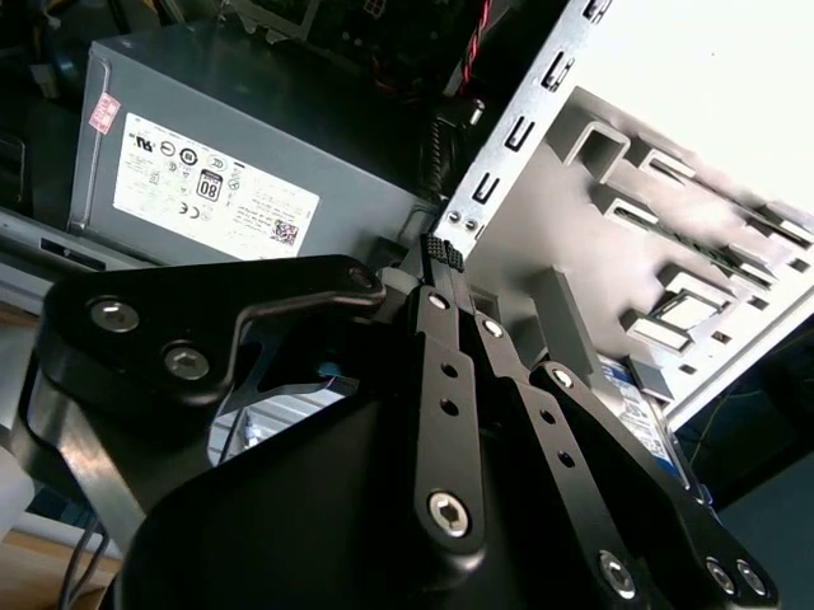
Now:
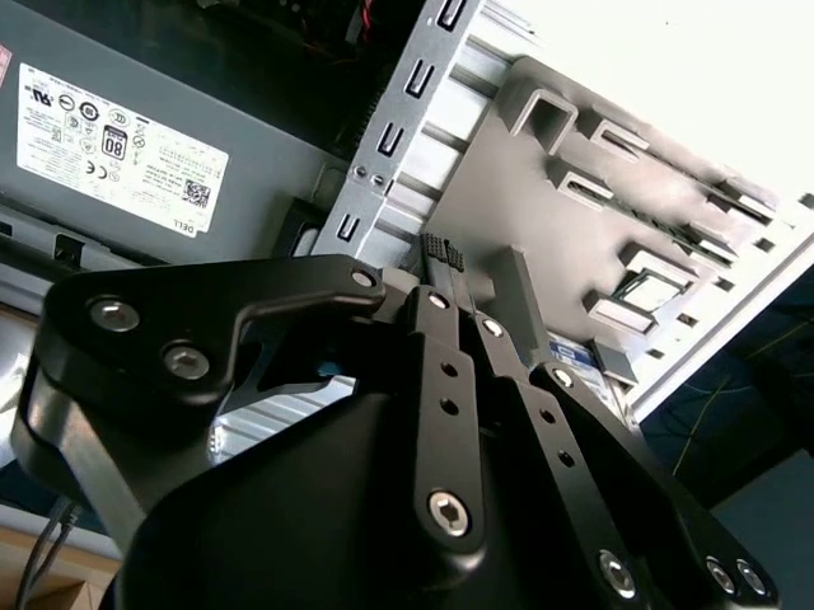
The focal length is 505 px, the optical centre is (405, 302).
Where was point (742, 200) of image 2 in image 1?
[783, 224]
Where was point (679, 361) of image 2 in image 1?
[712, 376]
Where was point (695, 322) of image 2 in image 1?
[728, 339]
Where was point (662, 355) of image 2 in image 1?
[694, 370]
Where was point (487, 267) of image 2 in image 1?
[529, 287]
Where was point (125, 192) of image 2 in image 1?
[215, 231]
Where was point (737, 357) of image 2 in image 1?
hidden
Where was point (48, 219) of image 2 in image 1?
[138, 255]
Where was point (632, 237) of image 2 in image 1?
[672, 259]
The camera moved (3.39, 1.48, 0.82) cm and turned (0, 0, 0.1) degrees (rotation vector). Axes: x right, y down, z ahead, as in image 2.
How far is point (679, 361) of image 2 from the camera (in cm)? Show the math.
Match in image 1: (712, 376)
Lens distortion: small
Without the rotation = (712, 376) rotated by (0, 0, -0.1) degrees = (712, 375)
Parallax in x = 712 − 679 = 33 px
Pixels from centre = 712 − 405 = 307 px
Depth = (focal length × move right − pixels from centre × move ahead) / parallax = (505 × 3.39 − 307 × 0.82) / 33 = (1711.95 − 251.74) / 33 = 1460.21 / 33 = 44.2 cm
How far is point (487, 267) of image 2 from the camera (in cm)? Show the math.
Match in image 1: (529, 287)
Lens distortion: small
Without the rotation = (529, 287) rotated by (0, 0, -0.1) degrees = (529, 287)
Parallax in x = 529 − 487 = 42 px
Pixels from centre = 529 − 405 = 124 px
Depth = (focal length × move right − pixels from centre × move ahead) / parallax = (505 × 3.39 − 124 × 0.82) / 42 = (1711.95 − 101.68) / 42 = 1610.27 / 42 = 38.3 cm
